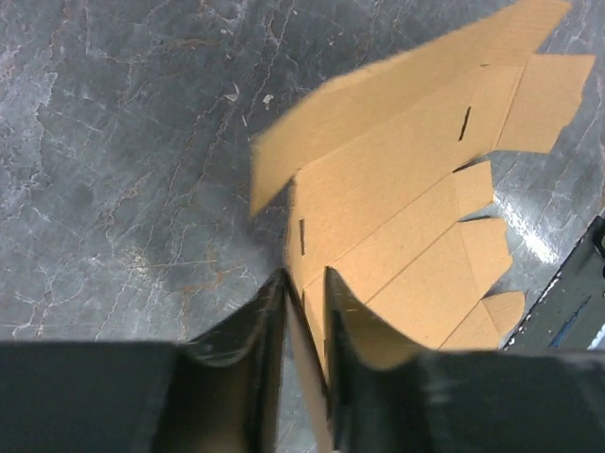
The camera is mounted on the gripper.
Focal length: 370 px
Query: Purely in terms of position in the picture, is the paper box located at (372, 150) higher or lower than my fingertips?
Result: higher
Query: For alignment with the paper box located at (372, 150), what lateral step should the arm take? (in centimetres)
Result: 5.0 centimetres right
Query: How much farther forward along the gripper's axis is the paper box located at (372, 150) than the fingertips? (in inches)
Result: 5.4 inches
